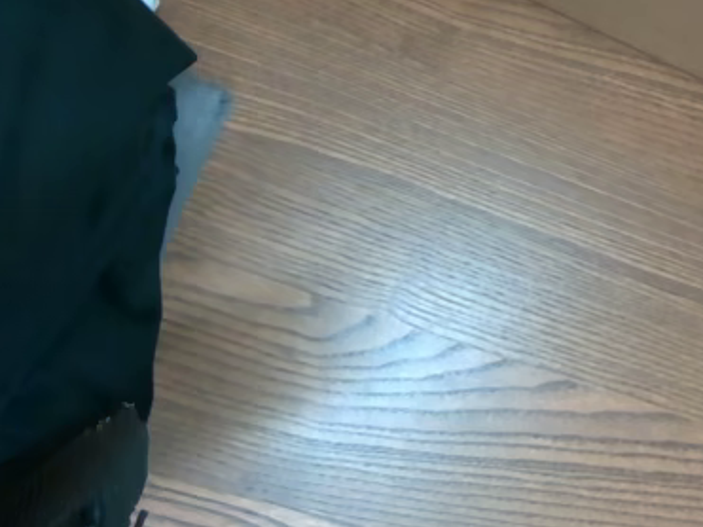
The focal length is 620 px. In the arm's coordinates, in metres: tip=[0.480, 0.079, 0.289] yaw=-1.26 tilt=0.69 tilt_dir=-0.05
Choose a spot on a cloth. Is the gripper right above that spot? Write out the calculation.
Cloth: at (8, 61)
Where the gripper would land: (301, 361)
Error right in the image ≈ -0.117 m
Error up in the image ≈ 0.108 m
Image right, in the arm's axes = (cos(yaw), sin(yaw)) = (cos(-1.26), sin(-1.26)) = (0.306, -0.952)
Image up, in the arm's axes = (-sin(yaw), cos(yaw)) = (0.952, 0.306)
Move = error right × image right + error up × image up = -0.117 × (0.306, -0.952) + 0.108 × (0.952, 0.306) = (0.067, 0.144) m
Target = tip + move = (0.480, 0.079) + (0.067, 0.144) = (0.547, 0.223) m
Length of the move = √(0.067² + 0.144²) = 0.159 m
Lined up (within 0.02 m)? 0.159 ≥ 0.02, so no
